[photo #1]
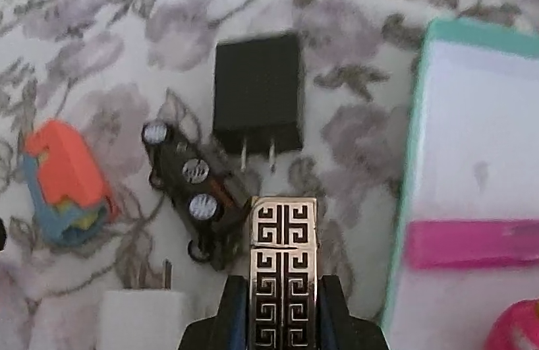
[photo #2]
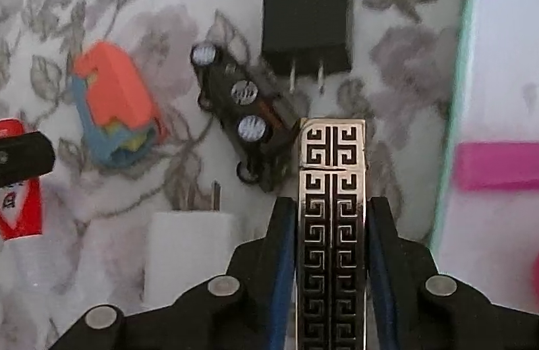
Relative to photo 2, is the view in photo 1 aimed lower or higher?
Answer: higher
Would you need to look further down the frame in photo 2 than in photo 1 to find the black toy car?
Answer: no
